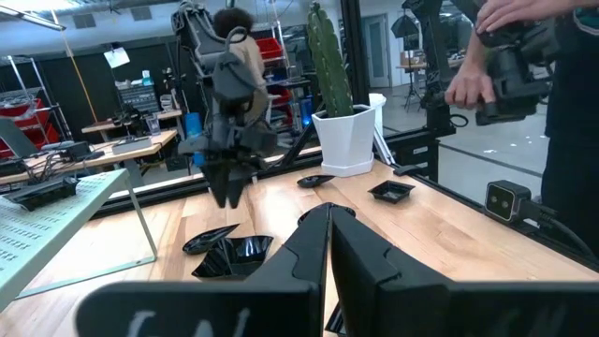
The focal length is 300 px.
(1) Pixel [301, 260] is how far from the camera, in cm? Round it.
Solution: Estimated at 7 cm.
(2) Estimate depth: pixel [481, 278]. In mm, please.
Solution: Looks like 336 mm.
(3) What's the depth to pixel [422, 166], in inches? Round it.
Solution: That's 35 in.
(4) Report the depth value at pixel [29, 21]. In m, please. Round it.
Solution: About 2.99 m from the camera.
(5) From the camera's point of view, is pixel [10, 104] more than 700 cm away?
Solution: No.
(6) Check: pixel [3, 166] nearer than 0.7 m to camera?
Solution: No.
